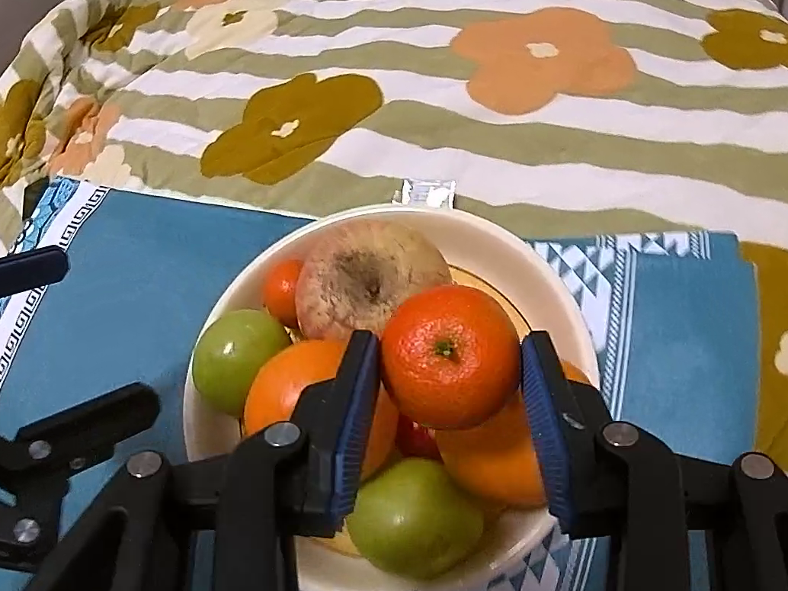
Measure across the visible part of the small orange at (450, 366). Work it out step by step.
Actual size ≈ 3.7 cm
Edge pixels: (447, 285), (454, 428)
Size in the image = √((454 − 447)² + (428 − 285)²) = 143 px
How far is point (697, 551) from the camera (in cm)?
12.7
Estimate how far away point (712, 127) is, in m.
0.532
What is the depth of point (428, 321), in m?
0.114
